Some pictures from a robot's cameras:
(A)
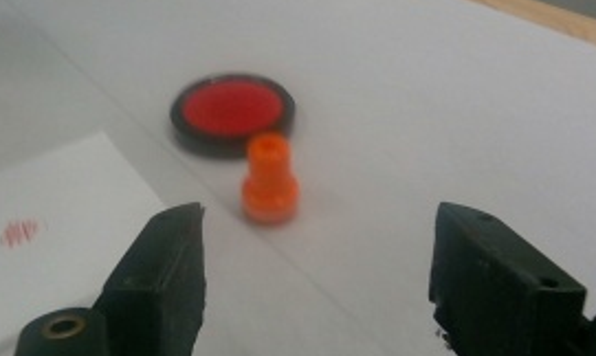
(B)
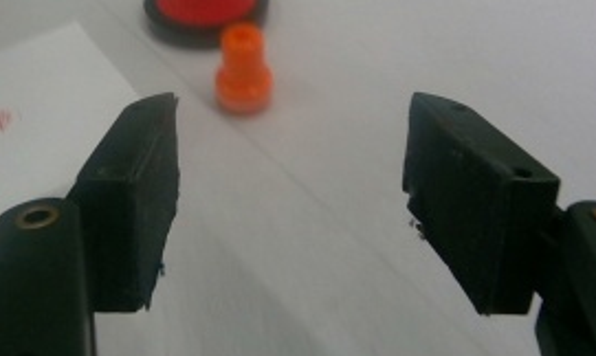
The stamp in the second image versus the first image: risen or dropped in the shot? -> risen
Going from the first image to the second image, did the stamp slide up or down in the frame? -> up
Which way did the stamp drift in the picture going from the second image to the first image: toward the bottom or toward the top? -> toward the bottom
